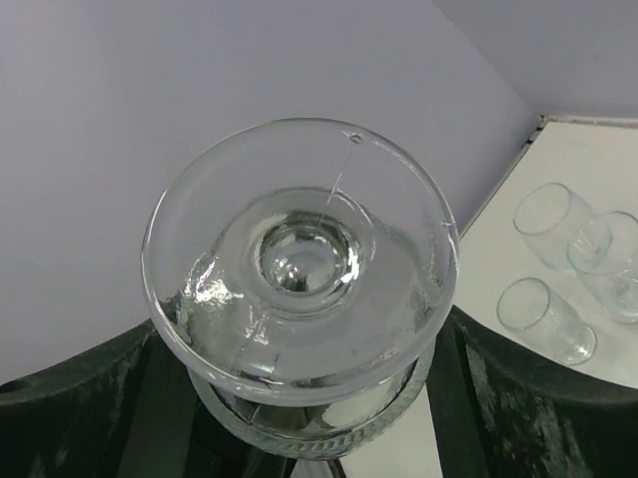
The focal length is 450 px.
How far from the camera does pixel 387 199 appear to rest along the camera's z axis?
3.87 inches

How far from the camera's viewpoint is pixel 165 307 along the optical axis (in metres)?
0.09

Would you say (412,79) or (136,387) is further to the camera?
(412,79)

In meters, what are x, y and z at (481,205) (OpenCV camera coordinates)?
(0.316, -0.065, 0.859)

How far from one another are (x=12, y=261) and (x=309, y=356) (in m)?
0.70

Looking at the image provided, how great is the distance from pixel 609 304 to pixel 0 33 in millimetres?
772

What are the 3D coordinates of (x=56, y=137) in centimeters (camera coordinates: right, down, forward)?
(-35.8, -13.8, 61.8)

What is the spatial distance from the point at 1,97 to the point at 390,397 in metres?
0.68

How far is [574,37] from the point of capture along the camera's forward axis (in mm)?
591

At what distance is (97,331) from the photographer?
0.70 m

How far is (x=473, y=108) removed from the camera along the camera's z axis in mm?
817

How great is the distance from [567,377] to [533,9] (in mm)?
673

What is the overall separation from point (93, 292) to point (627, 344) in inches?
28.39

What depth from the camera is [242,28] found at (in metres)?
0.67

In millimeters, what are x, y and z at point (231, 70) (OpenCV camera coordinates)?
(-132, -256, 683)

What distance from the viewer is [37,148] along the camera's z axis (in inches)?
24.16

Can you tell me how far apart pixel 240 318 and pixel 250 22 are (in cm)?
68.2

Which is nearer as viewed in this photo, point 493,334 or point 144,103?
point 493,334

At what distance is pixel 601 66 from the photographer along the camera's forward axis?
0.61m

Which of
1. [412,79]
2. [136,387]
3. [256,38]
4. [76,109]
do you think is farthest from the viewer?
[412,79]

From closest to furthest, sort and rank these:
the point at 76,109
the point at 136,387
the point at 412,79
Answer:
the point at 136,387 → the point at 76,109 → the point at 412,79

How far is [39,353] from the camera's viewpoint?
68.6 cm

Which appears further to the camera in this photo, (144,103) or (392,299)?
(144,103)
